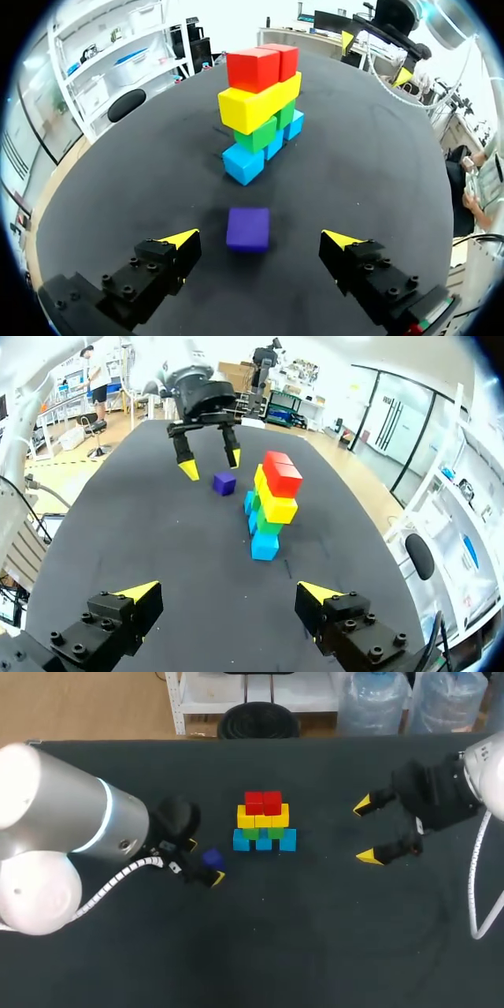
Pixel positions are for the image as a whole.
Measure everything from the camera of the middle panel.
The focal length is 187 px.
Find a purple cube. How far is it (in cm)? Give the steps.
Location: (223, 482)
Edge pixels: (224, 472), (224, 496)
Size in the image = 496 − 472 = 24 px
Physical size ≈ 4.5 cm
Depth = focal length × physical size ÷ size in the image = 187 × 4.5 ÷ 24 = 35.1 cm
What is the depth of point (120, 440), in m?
2.113
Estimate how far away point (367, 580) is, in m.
0.256
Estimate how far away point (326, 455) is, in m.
2.832
